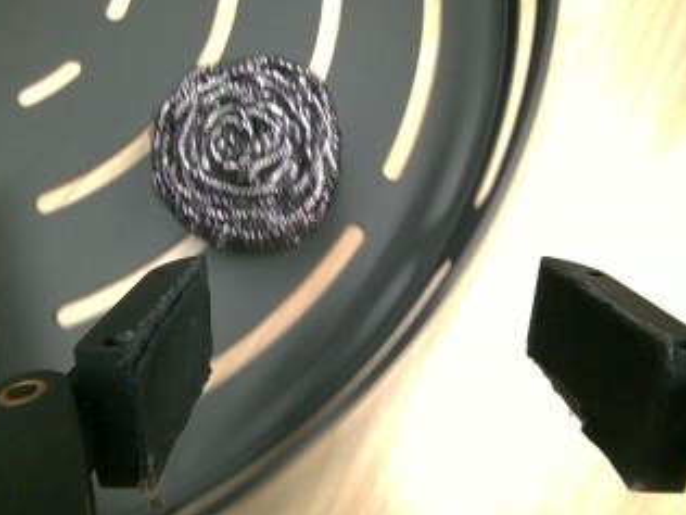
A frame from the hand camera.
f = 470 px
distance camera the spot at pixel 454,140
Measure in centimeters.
roughly 18.1 cm
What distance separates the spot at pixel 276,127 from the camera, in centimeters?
roughly 13.2 cm
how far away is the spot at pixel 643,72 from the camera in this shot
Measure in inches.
roughly 7.7 in
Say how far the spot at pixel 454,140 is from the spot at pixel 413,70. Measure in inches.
roughly 1.3 in
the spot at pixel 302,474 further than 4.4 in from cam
yes
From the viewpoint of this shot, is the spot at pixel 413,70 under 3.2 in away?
no
